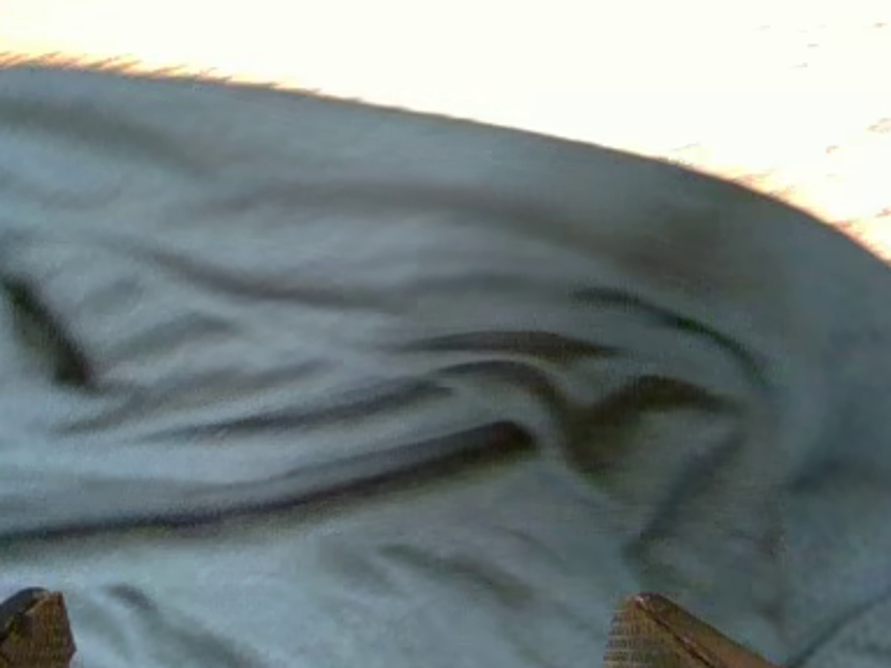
Looking at the image, how far left or right of the fingertips is the fabric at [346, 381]?
Answer:
Right 0.2 centimetres
what is distance of the fabric to the camera
Answer:
20.8 centimetres
